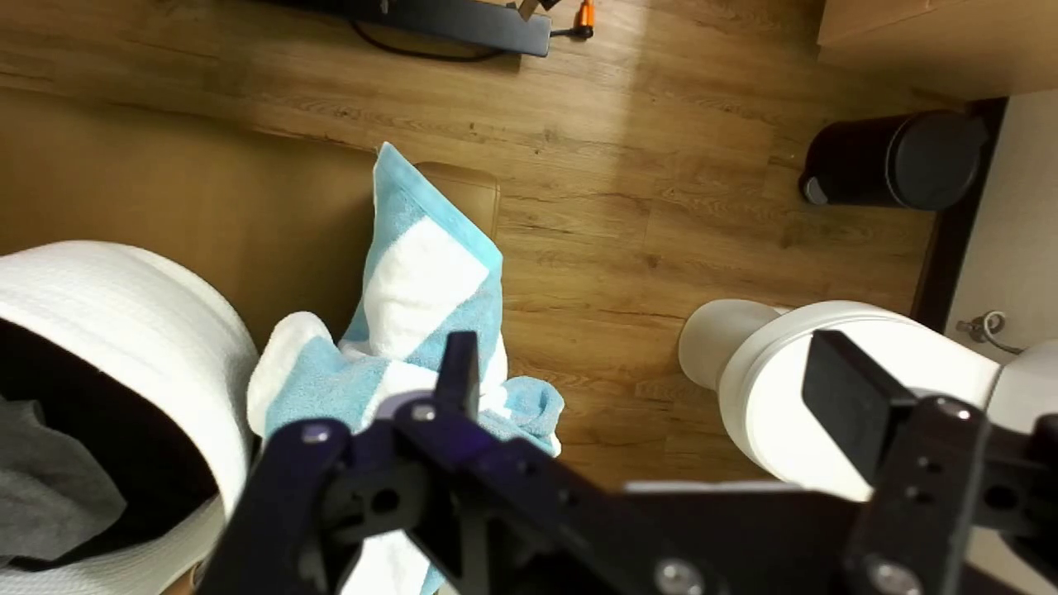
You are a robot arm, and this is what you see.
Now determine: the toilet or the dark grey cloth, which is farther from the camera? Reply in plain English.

Seen from the camera, of the toilet and the dark grey cloth the further one is the toilet.

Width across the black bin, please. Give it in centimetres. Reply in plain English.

The physical width of the black bin comes out to 18.5 centimetres.

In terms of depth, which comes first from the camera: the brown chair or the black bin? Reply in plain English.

Between the brown chair and the black bin, the one that comes first in depth is the brown chair.

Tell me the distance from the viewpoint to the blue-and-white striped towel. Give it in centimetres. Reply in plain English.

The blue-and-white striped towel has a depth from the camera of 63.8 centimetres.

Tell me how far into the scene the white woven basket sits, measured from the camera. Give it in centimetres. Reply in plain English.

The distance between the camera and the white woven basket comes out to 61.7 centimetres.

